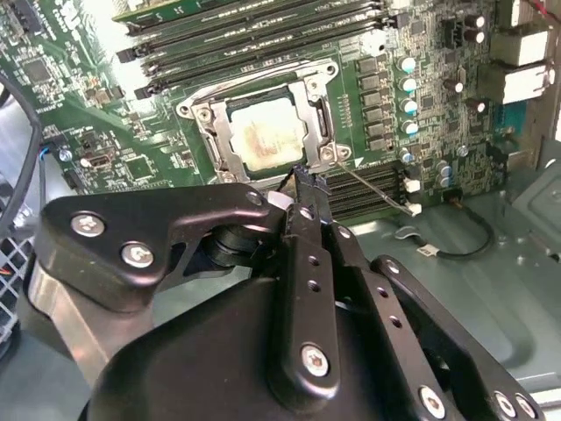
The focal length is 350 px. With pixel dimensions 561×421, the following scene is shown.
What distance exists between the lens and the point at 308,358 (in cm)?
6.2

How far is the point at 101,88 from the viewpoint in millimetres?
210

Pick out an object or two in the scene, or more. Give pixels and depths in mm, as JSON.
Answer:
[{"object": "thin metal lever", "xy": [372, 189], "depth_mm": 252}, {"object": "cpu cover", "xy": [218, 132], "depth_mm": 221}]

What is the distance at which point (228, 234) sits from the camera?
10.6 centimetres

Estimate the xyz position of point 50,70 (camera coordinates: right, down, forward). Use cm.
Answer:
(-13.5, -8.2, 20.3)

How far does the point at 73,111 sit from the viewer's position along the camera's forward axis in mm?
216

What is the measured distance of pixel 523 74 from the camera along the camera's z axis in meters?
0.189

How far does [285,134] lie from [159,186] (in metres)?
0.097

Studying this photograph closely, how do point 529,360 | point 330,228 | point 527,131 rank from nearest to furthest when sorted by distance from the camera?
point 330,228 → point 529,360 → point 527,131

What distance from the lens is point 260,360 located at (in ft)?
0.215

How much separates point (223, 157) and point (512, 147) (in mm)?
190

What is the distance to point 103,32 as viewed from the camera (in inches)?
7.62

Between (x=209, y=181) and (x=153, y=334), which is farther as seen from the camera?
(x=209, y=181)

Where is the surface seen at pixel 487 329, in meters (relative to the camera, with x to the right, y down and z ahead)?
(0.110, 0.063, 0.181)

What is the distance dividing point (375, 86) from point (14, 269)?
0.284m

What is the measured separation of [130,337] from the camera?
0.213ft

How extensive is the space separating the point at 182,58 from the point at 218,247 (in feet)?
0.464

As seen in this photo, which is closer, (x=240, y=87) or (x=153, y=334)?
(x=153, y=334)
